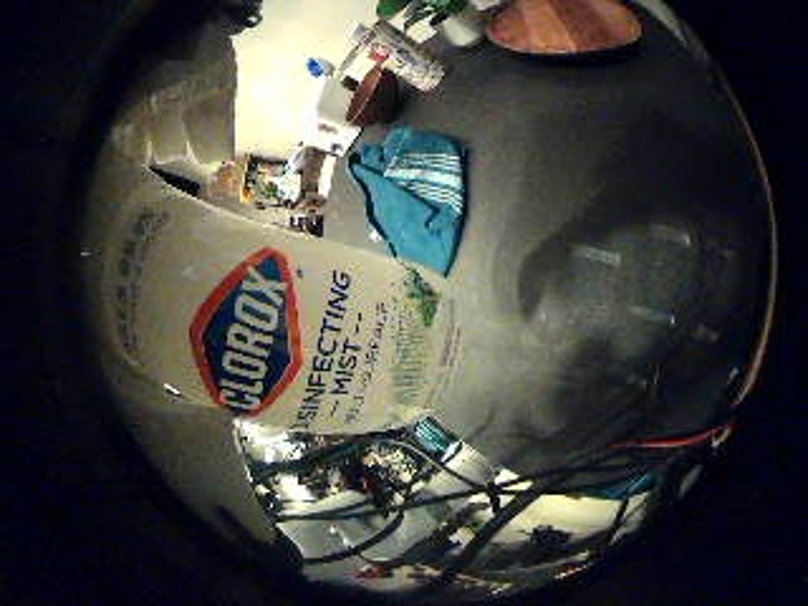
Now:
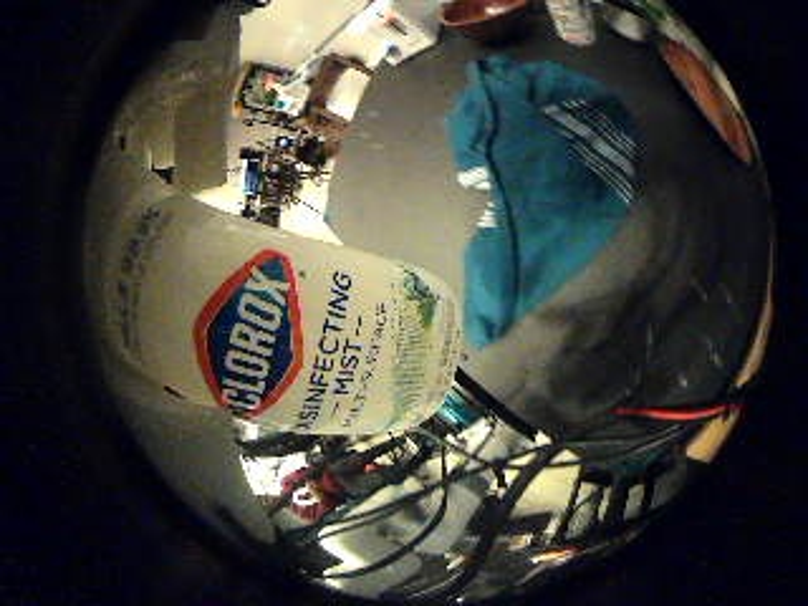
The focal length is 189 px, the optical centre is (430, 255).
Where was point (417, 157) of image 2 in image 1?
[356, 228]
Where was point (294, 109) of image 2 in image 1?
[292, 196]
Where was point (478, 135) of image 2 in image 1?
[365, 206]
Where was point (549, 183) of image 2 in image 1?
[402, 224]
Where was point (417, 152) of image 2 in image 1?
[356, 224]
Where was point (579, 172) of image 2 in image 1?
[414, 208]
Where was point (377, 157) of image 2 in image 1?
[339, 232]
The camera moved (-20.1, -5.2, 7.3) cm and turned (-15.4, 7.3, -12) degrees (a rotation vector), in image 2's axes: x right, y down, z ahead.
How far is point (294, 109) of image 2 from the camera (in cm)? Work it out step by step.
Match in image 1: (292, 196)
Lens distortion: too large to triangulate
Depth by eye ≈ 81.5 cm
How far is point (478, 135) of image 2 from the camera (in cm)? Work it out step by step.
Match in image 1: (365, 206)
Lens distortion: too large to triangulate
Depth by eye ≈ 22.2 cm
